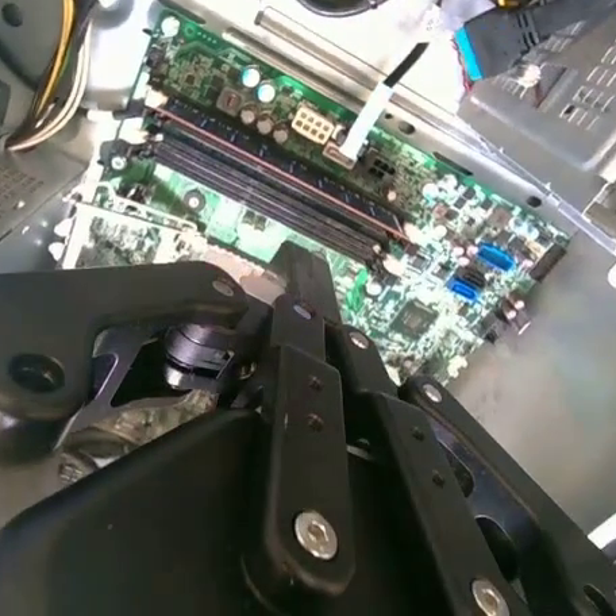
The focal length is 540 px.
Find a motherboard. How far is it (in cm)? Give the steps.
Position in the image: (234, 170)
Edges: (121, 134), (526, 296)
Span in pixels = √((526 − 121)² + (296 − 134)²) = 436 px
Actual span ≈ 24.0 cm
Depth = focal length × actual span ÷ span in pixels = 540 × 24.0 ÷ 436 = 29.7 cm
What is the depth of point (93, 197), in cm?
27.4
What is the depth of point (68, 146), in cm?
28.5
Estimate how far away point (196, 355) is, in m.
0.109
